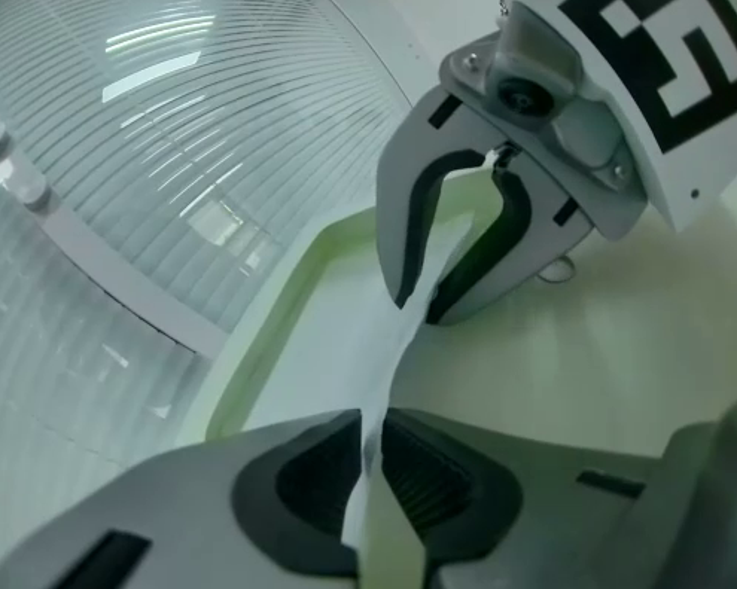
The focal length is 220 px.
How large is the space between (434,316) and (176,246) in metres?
0.28

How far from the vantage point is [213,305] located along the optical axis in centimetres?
23.4

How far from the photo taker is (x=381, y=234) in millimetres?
115

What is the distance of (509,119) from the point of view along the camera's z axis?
6.7 centimetres

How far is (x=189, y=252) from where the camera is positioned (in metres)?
0.22

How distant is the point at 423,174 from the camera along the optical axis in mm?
93

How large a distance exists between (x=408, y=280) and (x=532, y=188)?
0.08 metres

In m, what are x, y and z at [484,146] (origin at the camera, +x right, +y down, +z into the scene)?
(0.048, -0.062, 0.077)

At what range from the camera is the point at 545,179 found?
2.91 inches

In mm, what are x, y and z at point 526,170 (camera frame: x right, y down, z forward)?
(65, -52, 75)

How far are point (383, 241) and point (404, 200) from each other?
0.03 meters

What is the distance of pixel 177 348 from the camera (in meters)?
0.20

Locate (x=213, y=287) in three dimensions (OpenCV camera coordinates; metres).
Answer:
(-0.185, -0.009, 0.238)

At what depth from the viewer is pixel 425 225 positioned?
11.3 cm

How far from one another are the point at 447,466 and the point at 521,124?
0.13 metres

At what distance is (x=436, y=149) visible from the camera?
84 millimetres
